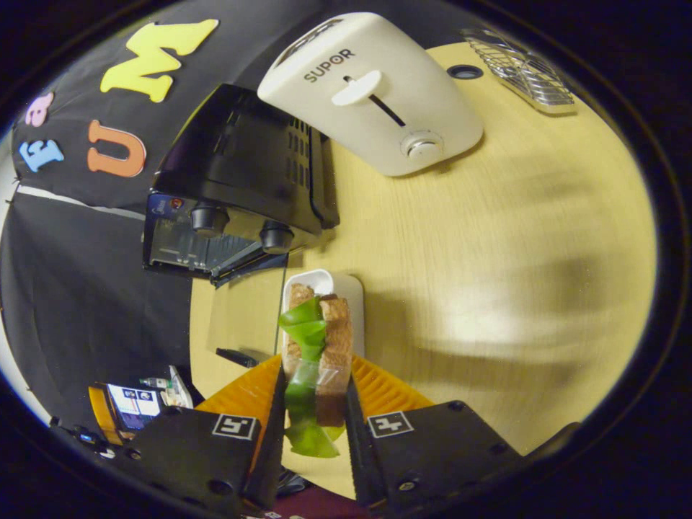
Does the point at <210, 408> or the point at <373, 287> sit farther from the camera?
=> The point at <373, 287>.
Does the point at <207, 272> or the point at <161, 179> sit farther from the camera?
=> The point at <207, 272>.
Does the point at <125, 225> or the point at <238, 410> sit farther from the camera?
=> The point at <125, 225>.
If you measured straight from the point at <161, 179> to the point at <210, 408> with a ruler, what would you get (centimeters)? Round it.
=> 18 cm.
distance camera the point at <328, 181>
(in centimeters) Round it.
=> 28 cm.
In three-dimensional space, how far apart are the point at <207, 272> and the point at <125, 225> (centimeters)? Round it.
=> 74 cm.
